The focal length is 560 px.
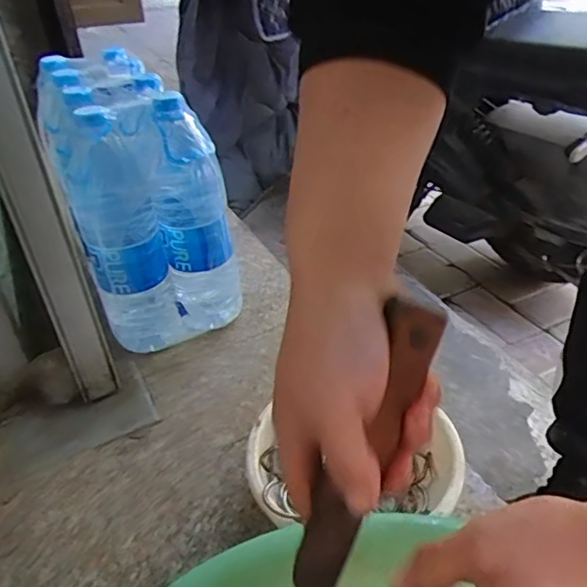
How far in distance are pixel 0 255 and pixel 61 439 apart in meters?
0.334

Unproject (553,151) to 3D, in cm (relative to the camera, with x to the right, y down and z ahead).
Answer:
(53.5, -29.2, 115.1)

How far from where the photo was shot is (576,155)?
3.132 ft

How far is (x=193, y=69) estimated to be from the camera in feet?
4.032

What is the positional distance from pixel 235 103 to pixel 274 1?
358 mm

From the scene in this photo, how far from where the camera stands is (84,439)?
0.619 metres

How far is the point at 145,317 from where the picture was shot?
72.3 cm

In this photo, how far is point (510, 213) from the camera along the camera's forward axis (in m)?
1.243

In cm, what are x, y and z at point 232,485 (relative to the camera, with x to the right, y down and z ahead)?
(-6.2, 19.5, 56.3)

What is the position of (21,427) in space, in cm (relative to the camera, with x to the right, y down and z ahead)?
(-31.1, 15.3, 63.3)

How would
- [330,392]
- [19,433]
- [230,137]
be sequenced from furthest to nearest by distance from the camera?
1. [230,137]
2. [19,433]
3. [330,392]

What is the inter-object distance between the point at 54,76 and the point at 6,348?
0.348 metres

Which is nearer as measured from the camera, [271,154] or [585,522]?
[585,522]

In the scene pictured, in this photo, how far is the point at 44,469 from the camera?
1.933ft

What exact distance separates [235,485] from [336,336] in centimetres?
37.3

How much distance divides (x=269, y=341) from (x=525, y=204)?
804 mm

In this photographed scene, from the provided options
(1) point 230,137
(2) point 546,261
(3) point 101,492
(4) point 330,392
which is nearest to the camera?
(4) point 330,392

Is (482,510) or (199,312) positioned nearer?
(482,510)

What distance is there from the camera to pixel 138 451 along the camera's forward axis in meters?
0.606

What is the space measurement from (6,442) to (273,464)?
31.1 cm

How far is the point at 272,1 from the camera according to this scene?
42.97 inches

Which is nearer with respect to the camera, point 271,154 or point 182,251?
point 182,251

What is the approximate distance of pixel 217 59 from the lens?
1.308m
